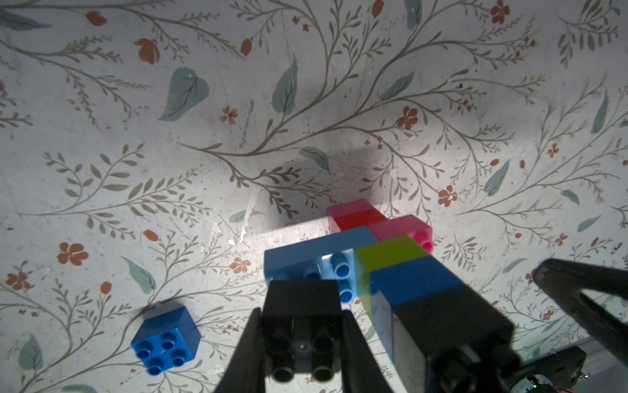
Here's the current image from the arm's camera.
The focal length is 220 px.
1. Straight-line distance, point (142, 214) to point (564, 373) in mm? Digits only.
541
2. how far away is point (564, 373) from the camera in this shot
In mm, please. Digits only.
309
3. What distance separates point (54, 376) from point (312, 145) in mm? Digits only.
249
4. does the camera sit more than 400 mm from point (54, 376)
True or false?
False.
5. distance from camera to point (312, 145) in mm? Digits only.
154
